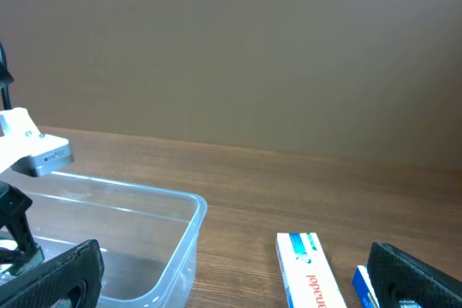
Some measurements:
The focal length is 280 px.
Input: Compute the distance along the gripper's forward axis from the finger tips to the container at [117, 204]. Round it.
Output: In the pointing direction, the distance still to close between the jaws and the container at [117, 204] is 18 centimeters.
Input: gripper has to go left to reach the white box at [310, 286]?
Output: No.
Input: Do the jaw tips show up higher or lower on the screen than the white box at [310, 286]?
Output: In the photo, the jaw tips appear higher than the white box at [310, 286].
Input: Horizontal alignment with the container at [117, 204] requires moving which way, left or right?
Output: Compared with the jaws, the container at [117, 204] is off to the left.
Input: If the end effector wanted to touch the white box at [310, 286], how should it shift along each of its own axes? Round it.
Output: In the gripper's frame, the offset from the fingertips to the white box at [310, 286] is 7 centimeters right, 17 centimeters down and 13 centimeters forward.
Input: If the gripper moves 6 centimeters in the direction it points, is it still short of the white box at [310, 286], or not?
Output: Yes.
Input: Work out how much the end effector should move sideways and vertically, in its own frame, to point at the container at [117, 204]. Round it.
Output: The alignment correction needed for the container at [117, 204] in gripper coordinates is 14 centimeters left and 10 centimeters down.
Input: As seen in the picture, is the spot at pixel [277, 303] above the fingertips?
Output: No.
